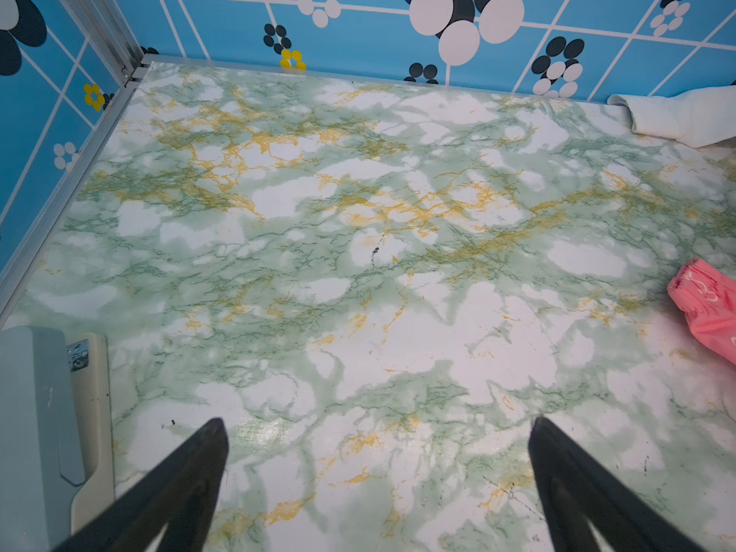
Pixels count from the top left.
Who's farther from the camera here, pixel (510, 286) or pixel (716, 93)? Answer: Pixel (716, 93).
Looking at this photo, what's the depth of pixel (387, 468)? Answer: 0.247 m.
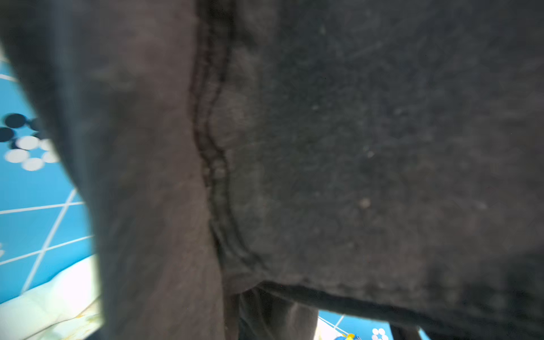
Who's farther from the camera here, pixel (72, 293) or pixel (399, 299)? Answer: Pixel (72, 293).
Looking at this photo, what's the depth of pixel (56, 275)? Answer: 0.368 m.
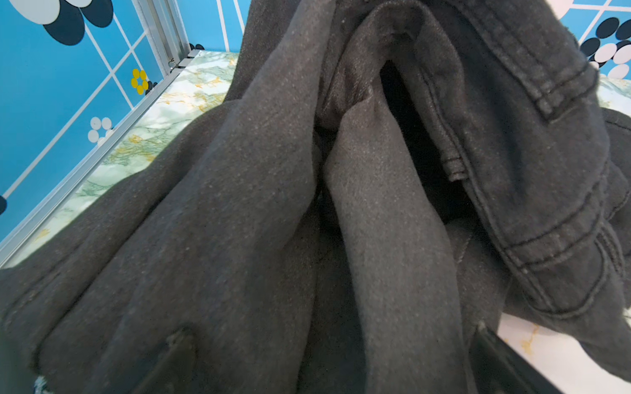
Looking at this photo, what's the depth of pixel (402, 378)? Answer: 0.090 m.
